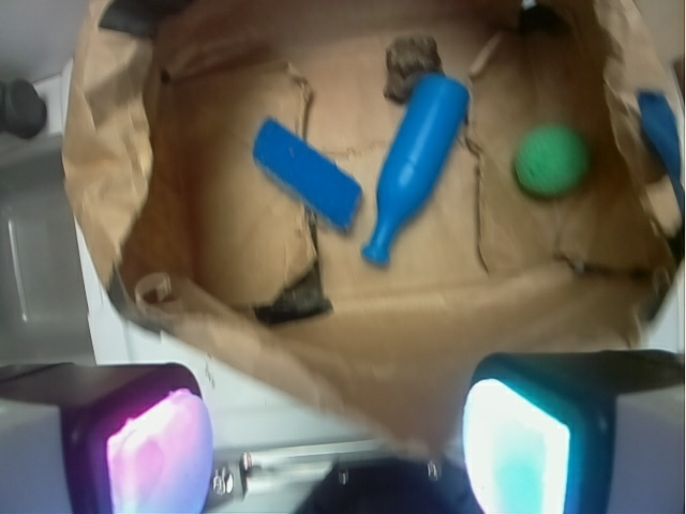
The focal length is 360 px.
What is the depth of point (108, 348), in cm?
24.3
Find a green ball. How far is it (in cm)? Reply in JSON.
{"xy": [553, 155], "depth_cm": 18.8}
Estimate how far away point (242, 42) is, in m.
0.221
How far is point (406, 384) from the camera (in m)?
0.155
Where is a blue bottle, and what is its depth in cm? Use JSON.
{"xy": [440, 102], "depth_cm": 19.4}
